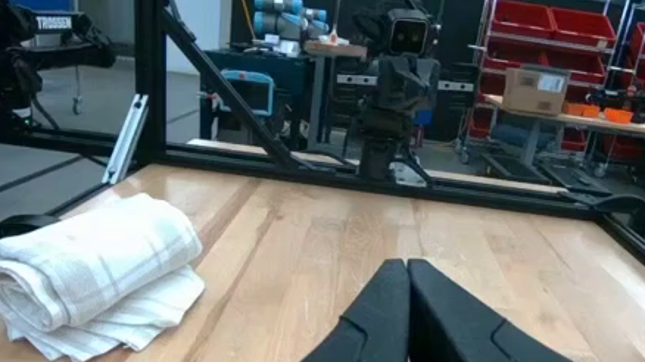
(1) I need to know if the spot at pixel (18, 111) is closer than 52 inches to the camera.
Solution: Yes
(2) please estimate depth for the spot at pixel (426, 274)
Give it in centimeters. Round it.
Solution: 9 centimeters
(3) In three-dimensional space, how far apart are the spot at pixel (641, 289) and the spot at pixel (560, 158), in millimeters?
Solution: 3308 millimeters
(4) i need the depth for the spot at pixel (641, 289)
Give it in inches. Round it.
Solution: 21 inches
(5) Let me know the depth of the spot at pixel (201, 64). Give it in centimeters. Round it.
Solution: 70 centimeters
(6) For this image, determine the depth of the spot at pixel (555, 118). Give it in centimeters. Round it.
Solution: 265 centimeters
